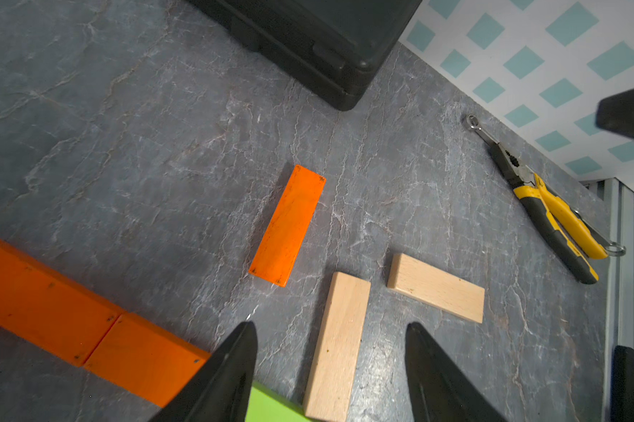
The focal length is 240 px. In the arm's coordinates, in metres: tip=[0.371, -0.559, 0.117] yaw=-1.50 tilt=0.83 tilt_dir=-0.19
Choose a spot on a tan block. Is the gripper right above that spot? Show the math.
Tan block: at (338, 345)
Going straight down, the gripper lands at: (295, 312)
Offset right in the picture ≈ 0.031 m
Offset up in the picture ≈ -0.021 m
Picture right, in the arm's axes = (cos(yaw), sin(yaw)) = (cos(-1.50), sin(-1.50)) = (0.071, -0.997)
Picture up, in the arm's axes = (-sin(yaw), cos(yaw)) = (0.997, 0.071)
Move = offset right × picture right + offset up × picture up = 0.031 × (0.071, -0.997) + (-0.021) × (0.997, 0.071) = (-0.019, -0.032) m
New position = tip + move = (0.371, -0.559) + (-0.019, -0.032) = (0.352, -0.591) m
Length of the move = √((-0.019)² + (-0.032)²) = 0.037 m
Lined up (within 0.02 m)? 0.037 ≥ 0.02, so no
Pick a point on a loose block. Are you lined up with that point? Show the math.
Loose block: at (286, 226)
Going straight down, the gripper lands at: (295, 312)
Offset right in the picture ≈ -0.011 m
Offset up in the picture ≈ 0.060 m
Picture right, in the arm's axes = (cos(yaw), sin(yaw)) = (cos(-1.50), sin(-1.50)) = (0.071, -0.997)
Picture up, in the arm's axes = (-sin(yaw), cos(yaw)) = (0.997, 0.071)
Move = offset right × picture right + offset up × picture up = -0.011 × (0.071, -0.997) + 0.060 × (0.997, 0.071) = (0.059, 0.015) m
New position = tip + move = (0.371, -0.559) + (0.059, 0.015) = (0.430, -0.544) m
Length of the move = √(0.059² + 0.015²) = 0.061 m
Lined up (within 0.02 m)? 0.061 ≥ 0.02, so no
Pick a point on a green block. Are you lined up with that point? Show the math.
Green block: at (270, 406)
Going straight down, the gripper lands at: (295, 312)
Offset right in the picture ≈ -0.016 m
Offset up in the picture ≈ -0.051 m
Picture right, in the arm's axes = (cos(yaw), sin(yaw)) = (cos(-1.50), sin(-1.50)) = (0.071, -0.997)
Picture up, in the arm's axes = (-sin(yaw), cos(yaw)) = (0.997, 0.071)
Move = offset right × picture right + offset up × picture up = -0.016 × (0.071, -0.997) + (-0.051) × (0.997, 0.071) = (-0.052, 0.012) m
New position = tip + move = (0.371, -0.559) + (-0.052, 0.012) = (0.319, -0.547) m
Length of the move = √((-0.052)² + 0.012²) = 0.053 m
Lined up (within 0.02 m)? 0.053 ≥ 0.02, so no
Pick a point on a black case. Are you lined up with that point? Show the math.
Black case: at (309, 39)
Going straight down, the gripper lands at: (295, 312)
Offset right in the picture ≈ -0.003 m
Offset up in the picture ≈ 0.203 m
Picture right, in the arm's axes = (cos(yaw), sin(yaw)) = (cos(-1.50), sin(-1.50)) = (0.071, -0.997)
Picture up, in the arm's axes = (-sin(yaw), cos(yaw)) = (0.997, 0.071)
Move = offset right × picture right + offset up × picture up = -0.003 × (0.071, -0.997) + 0.203 × (0.997, 0.071) = (0.202, 0.017) m
New position = tip + move = (0.371, -0.559) + (0.202, 0.017) = (0.573, -0.542) m
Length of the move = √(0.202² + 0.017²) = 0.203 m
Lined up (within 0.02 m)? 0.203 ≥ 0.02, so no
